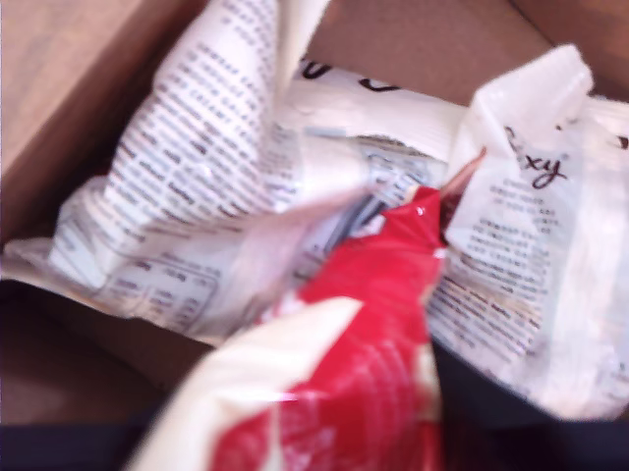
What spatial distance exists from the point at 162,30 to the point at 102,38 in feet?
0.06

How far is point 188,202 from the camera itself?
10.7cm

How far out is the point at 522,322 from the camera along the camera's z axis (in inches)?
5.43

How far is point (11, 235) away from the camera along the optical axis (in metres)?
0.11

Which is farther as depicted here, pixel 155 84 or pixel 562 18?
pixel 562 18

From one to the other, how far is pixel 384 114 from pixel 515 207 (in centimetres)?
4.8

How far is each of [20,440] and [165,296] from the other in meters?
0.07

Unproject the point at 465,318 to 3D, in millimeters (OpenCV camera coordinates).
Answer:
(45, 24, 140)

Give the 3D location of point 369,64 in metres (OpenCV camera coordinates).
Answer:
(0.017, -0.062, 0.157)

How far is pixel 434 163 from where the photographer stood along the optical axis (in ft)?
0.44

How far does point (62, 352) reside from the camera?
0.15 meters

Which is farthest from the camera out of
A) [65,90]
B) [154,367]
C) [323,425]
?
[154,367]

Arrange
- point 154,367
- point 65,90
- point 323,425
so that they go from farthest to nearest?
point 154,367 → point 65,90 → point 323,425

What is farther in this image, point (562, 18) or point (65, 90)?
point (562, 18)

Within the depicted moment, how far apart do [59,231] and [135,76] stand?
43mm

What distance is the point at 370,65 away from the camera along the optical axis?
0.16 m

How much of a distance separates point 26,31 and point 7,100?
0.049 ft

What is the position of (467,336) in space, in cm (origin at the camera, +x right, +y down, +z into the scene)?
(4.6, 3.0, 14.0)

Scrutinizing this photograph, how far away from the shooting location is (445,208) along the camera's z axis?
0.442 feet

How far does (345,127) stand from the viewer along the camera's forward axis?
5.14 inches

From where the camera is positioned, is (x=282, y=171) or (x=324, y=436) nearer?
(x=324, y=436)

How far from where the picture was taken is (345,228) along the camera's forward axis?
133 millimetres
